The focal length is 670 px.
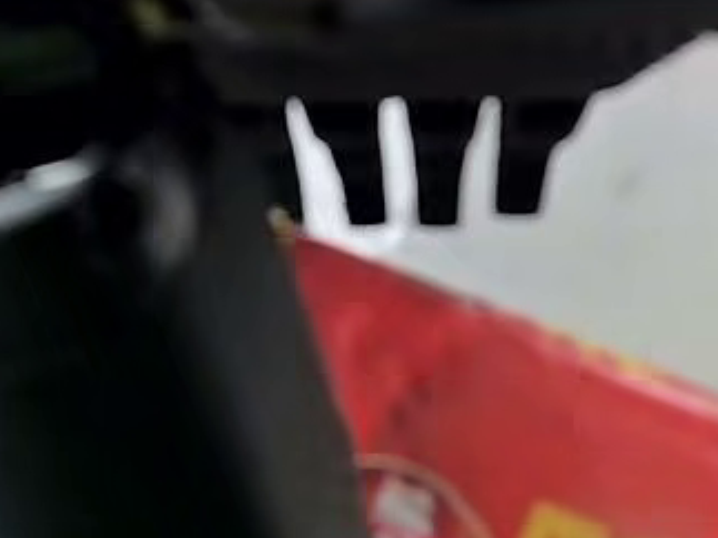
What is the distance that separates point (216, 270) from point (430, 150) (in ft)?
0.27

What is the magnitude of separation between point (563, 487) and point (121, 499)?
93 mm

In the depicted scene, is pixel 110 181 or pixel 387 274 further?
pixel 387 274

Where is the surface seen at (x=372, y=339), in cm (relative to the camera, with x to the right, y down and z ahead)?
(0.3, 1.4, 13.5)

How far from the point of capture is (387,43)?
63 mm

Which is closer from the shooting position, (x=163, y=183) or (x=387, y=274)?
(x=163, y=183)

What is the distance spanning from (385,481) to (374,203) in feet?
0.20

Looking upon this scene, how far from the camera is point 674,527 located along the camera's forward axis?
5.18 inches

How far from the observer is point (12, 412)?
63 mm

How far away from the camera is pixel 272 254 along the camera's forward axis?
0.254ft

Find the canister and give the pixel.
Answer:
(661,514)

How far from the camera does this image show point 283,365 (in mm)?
77

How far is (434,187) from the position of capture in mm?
156

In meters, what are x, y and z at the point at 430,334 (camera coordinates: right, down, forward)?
(0.015, 0.013, 0.136)

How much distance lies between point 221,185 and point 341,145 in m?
0.07

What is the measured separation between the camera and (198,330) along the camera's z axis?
0.07m

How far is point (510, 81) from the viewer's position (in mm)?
69

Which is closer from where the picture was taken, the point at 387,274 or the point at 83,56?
the point at 83,56
